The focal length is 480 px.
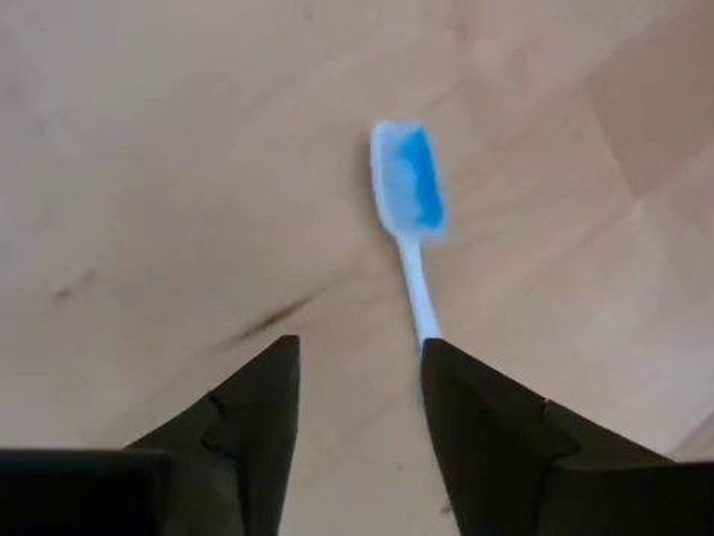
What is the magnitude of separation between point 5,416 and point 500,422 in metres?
0.115

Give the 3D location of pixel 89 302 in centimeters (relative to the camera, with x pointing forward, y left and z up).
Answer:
(11.5, 6.7, -0.9)

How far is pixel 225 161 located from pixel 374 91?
0.152ft

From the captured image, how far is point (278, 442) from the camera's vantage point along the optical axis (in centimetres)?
7.6

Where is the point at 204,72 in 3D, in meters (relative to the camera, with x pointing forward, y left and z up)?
(0.119, 0.039, 0.050)

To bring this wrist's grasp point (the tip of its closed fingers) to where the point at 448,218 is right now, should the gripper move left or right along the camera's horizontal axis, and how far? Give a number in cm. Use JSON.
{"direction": "right", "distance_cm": 2.7}

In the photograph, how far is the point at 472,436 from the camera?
0.263 ft

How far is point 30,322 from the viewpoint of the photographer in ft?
0.362

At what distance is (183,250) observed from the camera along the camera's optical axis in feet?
0.400

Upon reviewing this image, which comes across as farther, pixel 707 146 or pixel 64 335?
pixel 707 146

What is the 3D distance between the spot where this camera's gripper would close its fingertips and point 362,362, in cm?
3.6

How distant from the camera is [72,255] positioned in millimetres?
112

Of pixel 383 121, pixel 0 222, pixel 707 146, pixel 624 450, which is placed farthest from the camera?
pixel 707 146

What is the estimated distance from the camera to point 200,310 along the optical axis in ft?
0.411

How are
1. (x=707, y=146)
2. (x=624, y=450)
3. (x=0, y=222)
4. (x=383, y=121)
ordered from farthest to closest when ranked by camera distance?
(x=707, y=146) > (x=383, y=121) > (x=0, y=222) > (x=624, y=450)

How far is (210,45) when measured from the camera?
4.69 inches

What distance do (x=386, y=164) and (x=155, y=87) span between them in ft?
0.208

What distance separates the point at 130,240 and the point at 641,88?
6.74 inches

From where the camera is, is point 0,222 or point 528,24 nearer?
point 0,222

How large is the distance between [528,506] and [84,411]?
0.107m

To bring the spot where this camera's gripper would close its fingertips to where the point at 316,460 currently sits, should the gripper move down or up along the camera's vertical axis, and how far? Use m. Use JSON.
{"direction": "down", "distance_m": 0.037}

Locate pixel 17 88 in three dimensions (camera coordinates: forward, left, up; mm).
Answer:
(104, 79, 42)

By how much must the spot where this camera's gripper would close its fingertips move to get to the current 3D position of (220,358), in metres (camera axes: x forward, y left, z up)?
(0.019, 0.038, -0.004)

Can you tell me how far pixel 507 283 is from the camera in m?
0.160

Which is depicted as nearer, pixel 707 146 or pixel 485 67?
pixel 485 67

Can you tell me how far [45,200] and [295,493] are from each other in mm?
106

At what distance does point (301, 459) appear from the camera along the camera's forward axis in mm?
140
